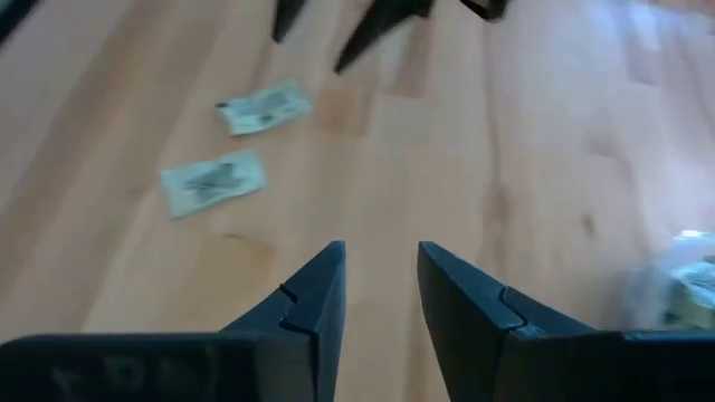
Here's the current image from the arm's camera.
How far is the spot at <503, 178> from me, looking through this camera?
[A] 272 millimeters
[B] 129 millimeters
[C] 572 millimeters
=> A
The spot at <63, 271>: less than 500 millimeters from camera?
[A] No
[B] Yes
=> B
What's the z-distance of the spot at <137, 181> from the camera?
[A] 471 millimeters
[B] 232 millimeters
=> B
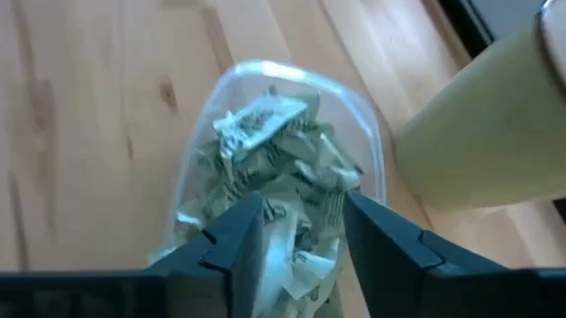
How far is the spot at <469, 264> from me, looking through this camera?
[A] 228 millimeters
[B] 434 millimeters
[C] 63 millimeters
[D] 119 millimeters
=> C
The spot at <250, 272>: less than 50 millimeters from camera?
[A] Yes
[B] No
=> B
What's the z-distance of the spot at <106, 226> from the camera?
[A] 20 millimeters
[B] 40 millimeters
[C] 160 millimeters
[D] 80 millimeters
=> C
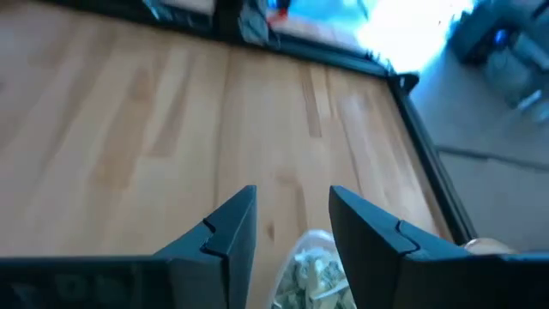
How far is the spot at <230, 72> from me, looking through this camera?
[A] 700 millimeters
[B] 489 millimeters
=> B
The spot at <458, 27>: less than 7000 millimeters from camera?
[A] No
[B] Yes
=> B
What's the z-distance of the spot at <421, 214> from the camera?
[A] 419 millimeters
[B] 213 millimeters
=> A
